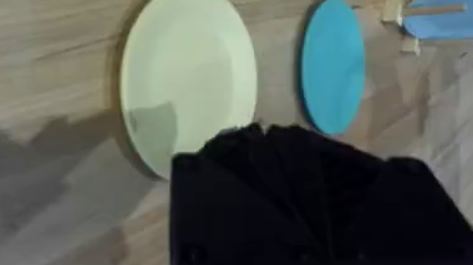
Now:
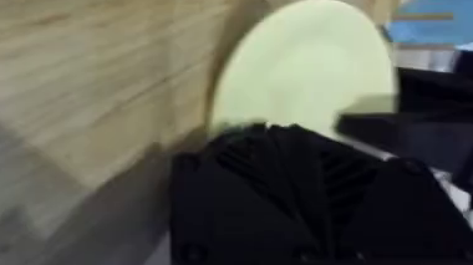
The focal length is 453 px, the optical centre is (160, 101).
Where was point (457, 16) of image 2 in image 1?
[471, 9]
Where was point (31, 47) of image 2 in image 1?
out of view
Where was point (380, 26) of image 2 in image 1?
[390, 22]
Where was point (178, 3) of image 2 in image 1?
out of view
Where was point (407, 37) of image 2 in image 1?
[426, 33]
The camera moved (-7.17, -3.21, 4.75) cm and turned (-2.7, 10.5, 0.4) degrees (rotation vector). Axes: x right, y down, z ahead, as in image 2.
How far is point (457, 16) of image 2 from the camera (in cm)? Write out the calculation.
In image 1: (471, 9)
Lens distortion: small
Corrected for the turn = (471, 9) rotated by (2.7, -10.5, -0.4) degrees = (363, -5)
Shift in x = 363 - 457 = -94 px
Pixels from centre = 363 - 160 = 203 px
Depth = (focal length · move right - pixels from centre · move ahead) / shift = (453 · (-7.17) - 203 · 4.75) / (-94) = (-3248.01 - 964.25) / (-94) = -4212.26 / (-94) = 44.8 cm
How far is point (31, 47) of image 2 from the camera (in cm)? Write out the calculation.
In image 1: out of view, so can't triangulate
Estimated depth ≈ 11.4 cm
